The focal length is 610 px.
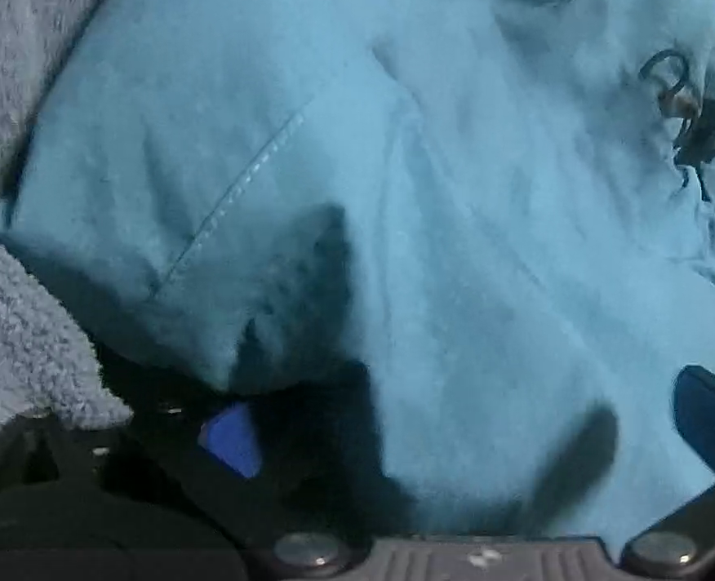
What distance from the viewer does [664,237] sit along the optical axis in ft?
1.212

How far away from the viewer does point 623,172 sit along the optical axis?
37.0cm

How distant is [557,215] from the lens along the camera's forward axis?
1.016 ft

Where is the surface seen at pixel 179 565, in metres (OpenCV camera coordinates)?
(-0.021, 0.031, 0.063)

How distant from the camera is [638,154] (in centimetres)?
37.8

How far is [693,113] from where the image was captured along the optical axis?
1.422 feet

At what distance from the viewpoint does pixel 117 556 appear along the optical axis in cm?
6.4

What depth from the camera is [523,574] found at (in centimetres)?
6.1

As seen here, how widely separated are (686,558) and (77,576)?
6.8 centimetres

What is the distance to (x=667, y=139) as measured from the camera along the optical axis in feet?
1.329

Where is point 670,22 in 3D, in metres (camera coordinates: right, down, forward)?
(0.255, -0.224, 0.430)

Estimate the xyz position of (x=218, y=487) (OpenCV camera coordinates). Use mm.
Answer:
(-20, 28, 83)

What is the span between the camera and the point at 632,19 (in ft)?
1.405
